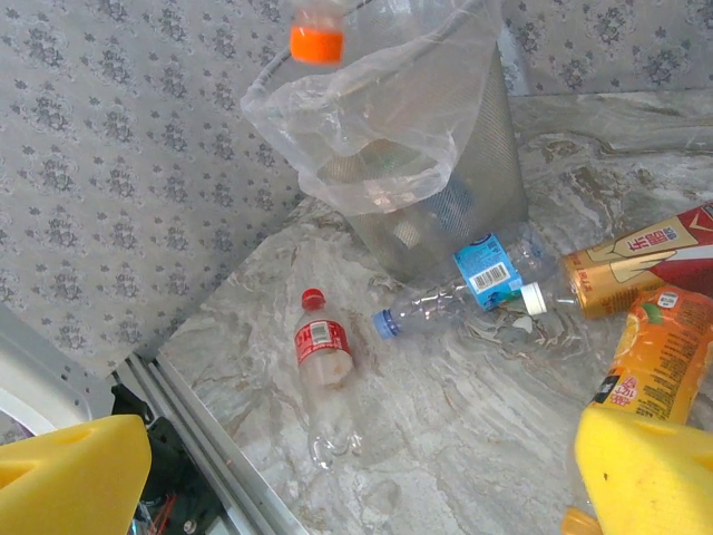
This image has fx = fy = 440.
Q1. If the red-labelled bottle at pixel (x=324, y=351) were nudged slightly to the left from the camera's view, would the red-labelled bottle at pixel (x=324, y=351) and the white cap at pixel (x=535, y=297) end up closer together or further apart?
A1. Further apart.

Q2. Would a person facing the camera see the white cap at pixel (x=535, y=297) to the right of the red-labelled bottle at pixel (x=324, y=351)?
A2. No.

